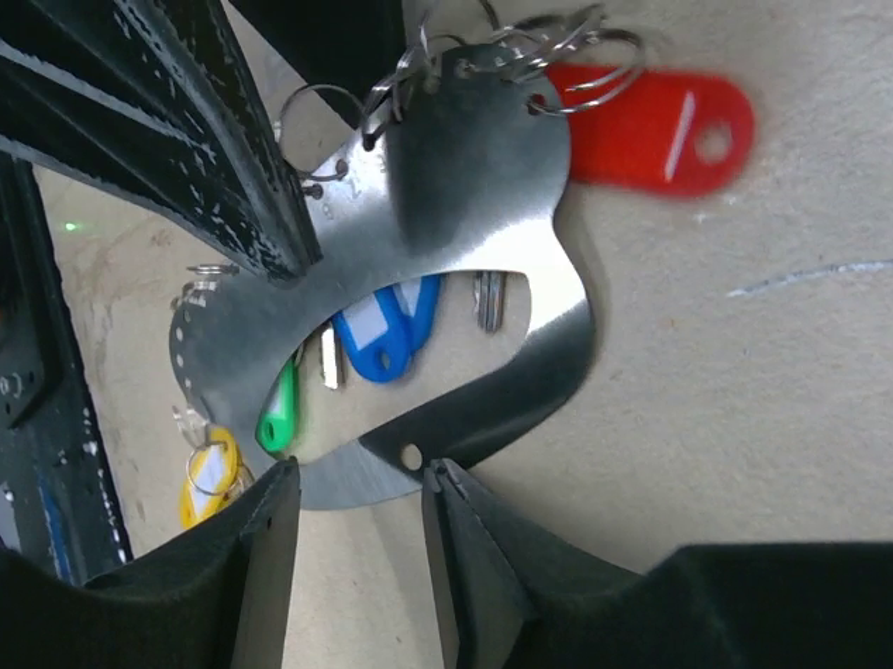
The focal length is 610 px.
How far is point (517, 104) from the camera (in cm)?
13.1
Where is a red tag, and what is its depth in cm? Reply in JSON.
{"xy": [659, 141], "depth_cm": 11.6}
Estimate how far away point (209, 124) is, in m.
0.09
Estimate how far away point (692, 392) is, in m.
0.12
